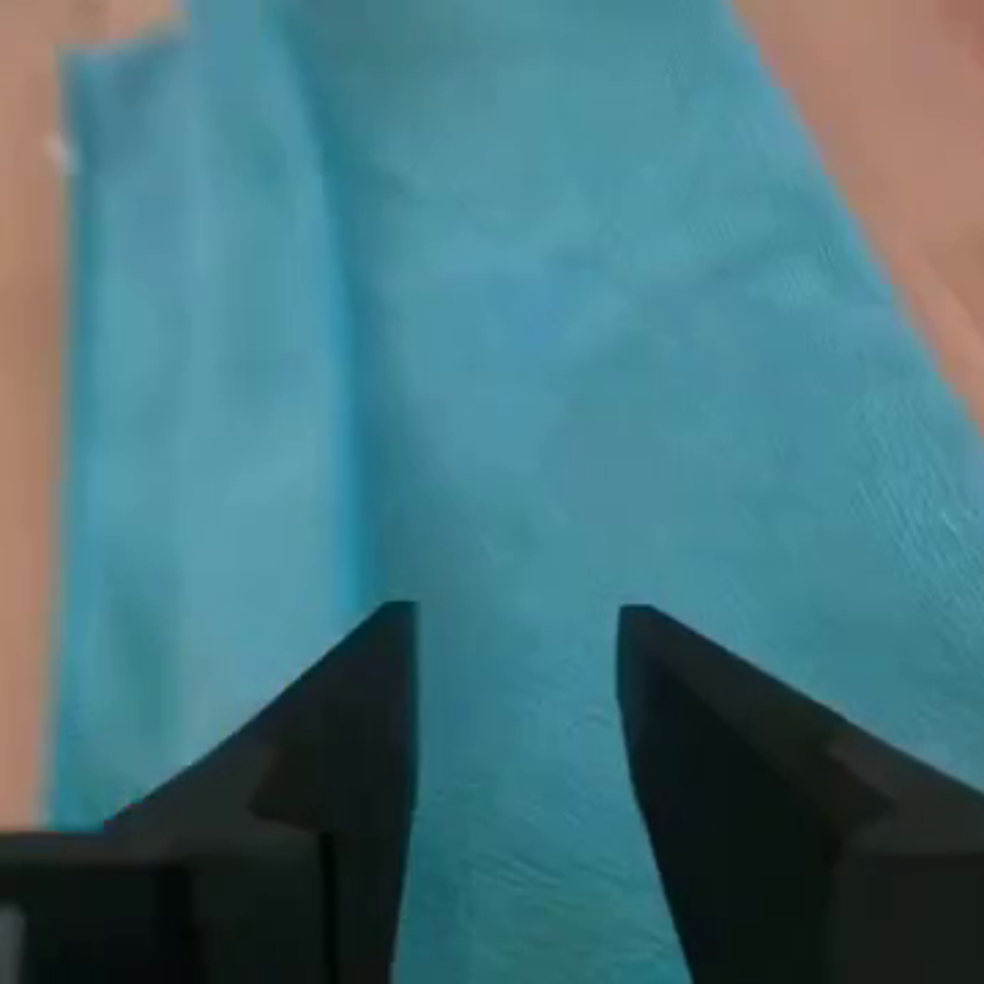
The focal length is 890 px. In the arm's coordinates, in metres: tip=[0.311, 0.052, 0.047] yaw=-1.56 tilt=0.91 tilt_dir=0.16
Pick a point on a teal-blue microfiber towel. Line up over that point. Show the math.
Teal-blue microfiber towel: at (504, 378)
Spot straight below the gripper: (571, 754)
Error right in the image ≈ -0.009 m
Error up in the image ≈ 0.083 m
Image right, in the arm's axes = (cos(yaw), sin(yaw)) = (cos(-1.56), sin(-1.56)) = (0.011, -1.000)
Image up, in the arm's axes = (-sin(yaw), cos(yaw)) = (1.000, 0.011)
Move = error right × image right + error up × image up = -0.009 × (0.011, -1.000) + 0.083 × (1.000, 0.011) = (0.083, 0.010) m
Target = tip + move = (0.311, 0.052) + (0.083, 0.010) = (0.394, 0.062) m
Length of the move = √(0.083² + 0.010²) = 0.084 m
Lined up before the move (within 0.02 m)? 0.084 ≥ 0.02, so no
